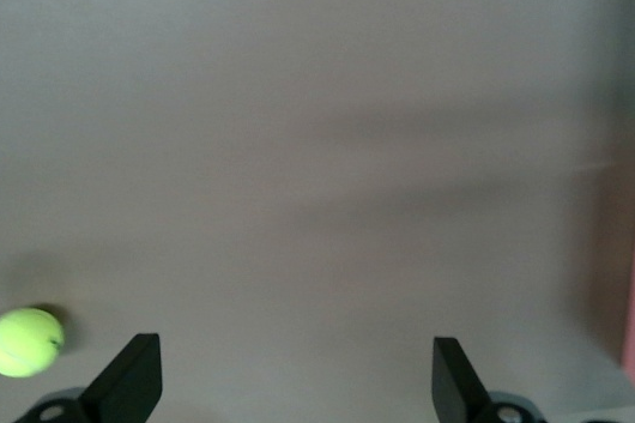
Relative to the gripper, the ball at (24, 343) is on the left.
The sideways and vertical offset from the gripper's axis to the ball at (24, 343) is 0.276 m to the left and 0.127 m down.
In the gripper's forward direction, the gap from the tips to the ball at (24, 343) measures 0.259 m.
